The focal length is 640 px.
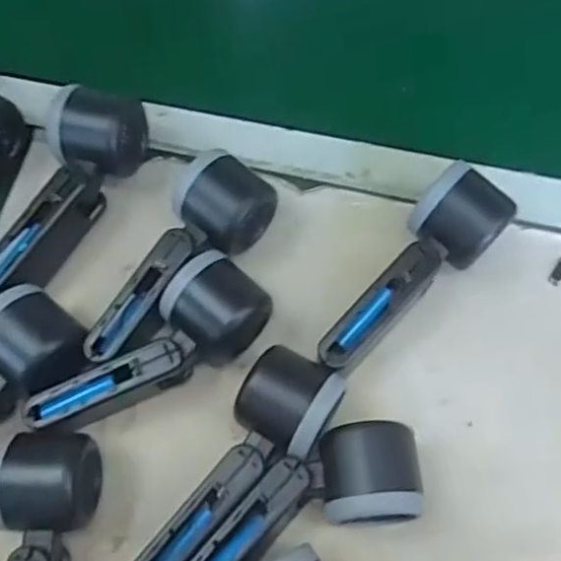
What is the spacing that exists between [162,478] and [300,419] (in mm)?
102

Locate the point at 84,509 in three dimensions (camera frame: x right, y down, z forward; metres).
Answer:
(-0.118, 0.139, 0.379)

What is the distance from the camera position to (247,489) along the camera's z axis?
364mm

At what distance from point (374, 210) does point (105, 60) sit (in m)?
0.463

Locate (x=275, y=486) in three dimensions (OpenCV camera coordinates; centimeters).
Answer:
(-0.3, 12.0, 36.3)

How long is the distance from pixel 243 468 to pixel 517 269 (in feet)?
0.781

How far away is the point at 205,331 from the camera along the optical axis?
0.402 m

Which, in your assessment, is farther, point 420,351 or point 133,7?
point 133,7

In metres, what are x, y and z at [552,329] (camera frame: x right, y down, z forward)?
(0.187, 0.035, 0.437)

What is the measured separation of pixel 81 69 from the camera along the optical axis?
77.4cm

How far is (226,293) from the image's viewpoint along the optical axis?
0.408 meters

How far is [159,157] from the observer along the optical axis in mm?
491

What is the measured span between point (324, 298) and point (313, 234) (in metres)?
0.049

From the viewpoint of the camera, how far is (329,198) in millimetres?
481

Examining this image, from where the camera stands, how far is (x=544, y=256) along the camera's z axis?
45.5cm

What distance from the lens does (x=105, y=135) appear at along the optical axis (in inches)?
17.77

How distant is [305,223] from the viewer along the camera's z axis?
1.578 ft

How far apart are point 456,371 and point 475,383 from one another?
1.4 cm

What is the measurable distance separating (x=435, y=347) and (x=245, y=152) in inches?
8.16
